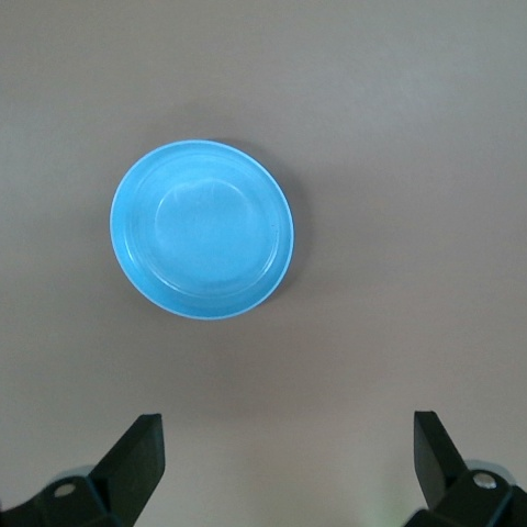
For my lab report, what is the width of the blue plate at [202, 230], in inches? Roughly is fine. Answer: 8 in
